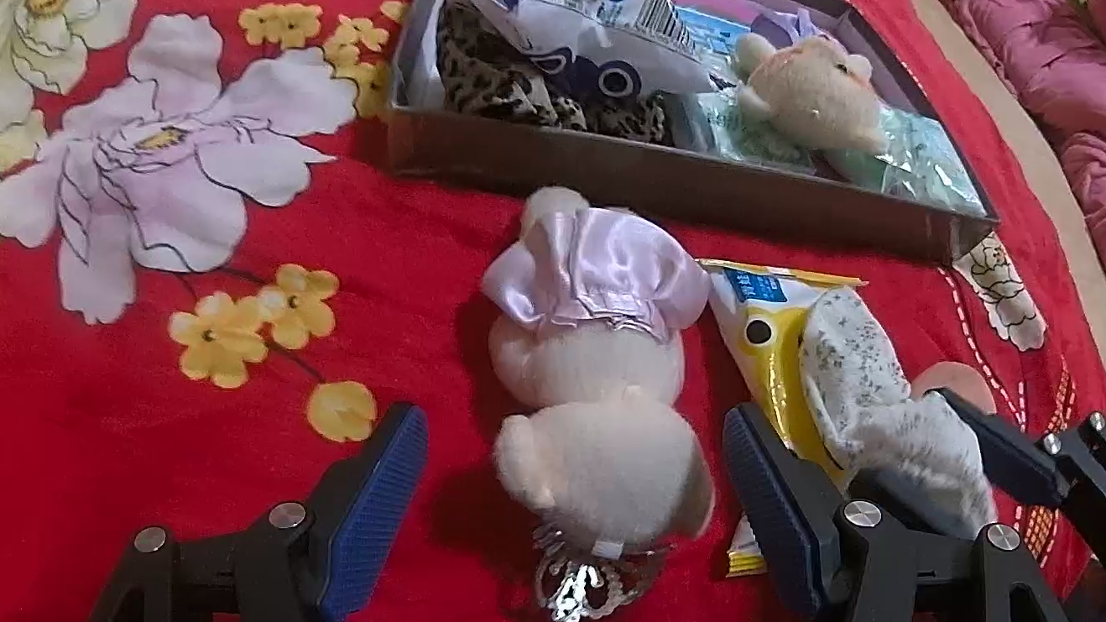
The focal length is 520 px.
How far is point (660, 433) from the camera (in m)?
0.114
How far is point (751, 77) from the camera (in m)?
0.191
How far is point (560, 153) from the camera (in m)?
0.163
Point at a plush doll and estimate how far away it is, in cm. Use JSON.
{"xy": [596, 294], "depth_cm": 13.1}
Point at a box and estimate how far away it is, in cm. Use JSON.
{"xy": [689, 185], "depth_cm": 17.8}
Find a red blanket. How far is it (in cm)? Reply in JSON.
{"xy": [227, 385], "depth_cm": 11.2}
